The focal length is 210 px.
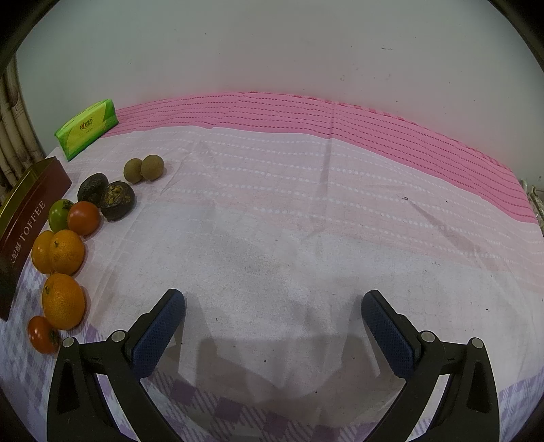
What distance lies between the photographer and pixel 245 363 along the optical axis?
9.1 cm

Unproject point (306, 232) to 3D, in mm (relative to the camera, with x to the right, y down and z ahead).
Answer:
(22, 1, 140)

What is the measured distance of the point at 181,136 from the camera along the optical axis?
0.23m

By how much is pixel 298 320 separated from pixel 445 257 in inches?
4.95

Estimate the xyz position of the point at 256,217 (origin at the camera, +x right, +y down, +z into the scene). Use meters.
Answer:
(-0.012, -0.009, 0.148)

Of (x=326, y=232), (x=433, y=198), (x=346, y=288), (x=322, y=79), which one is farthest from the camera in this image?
(x=322, y=79)

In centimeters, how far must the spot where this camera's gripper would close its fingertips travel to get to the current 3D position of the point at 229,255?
3.5

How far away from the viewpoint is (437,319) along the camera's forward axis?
0.316ft

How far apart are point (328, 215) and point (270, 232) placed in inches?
1.77

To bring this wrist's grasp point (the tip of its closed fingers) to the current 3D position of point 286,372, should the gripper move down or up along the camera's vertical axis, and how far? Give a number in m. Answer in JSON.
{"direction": "down", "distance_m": 0.035}

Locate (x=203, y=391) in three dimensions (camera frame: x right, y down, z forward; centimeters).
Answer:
(-3.6, 8.4, 8.1)

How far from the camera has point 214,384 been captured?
0.08 metres

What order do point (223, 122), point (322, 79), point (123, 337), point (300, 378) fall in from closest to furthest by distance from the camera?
point (123, 337)
point (300, 378)
point (223, 122)
point (322, 79)

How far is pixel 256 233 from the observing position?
0.459 ft

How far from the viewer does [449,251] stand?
12.5 centimetres

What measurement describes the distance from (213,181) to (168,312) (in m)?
0.12

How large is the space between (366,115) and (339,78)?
79 millimetres

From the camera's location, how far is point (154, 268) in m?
0.12

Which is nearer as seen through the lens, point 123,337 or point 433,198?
point 123,337

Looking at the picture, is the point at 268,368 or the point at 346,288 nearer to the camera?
the point at 268,368

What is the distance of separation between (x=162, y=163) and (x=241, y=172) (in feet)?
0.27

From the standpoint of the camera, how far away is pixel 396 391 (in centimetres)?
7.5

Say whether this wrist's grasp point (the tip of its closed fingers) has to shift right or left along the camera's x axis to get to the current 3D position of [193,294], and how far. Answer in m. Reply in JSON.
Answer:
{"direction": "left", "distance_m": 0.048}

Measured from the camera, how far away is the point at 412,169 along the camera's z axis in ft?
0.63

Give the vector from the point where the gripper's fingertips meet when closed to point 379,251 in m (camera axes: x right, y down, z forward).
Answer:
(0.071, -0.023, 0.000)

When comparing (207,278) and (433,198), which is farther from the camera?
(433,198)

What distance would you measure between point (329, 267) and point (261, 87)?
334 millimetres
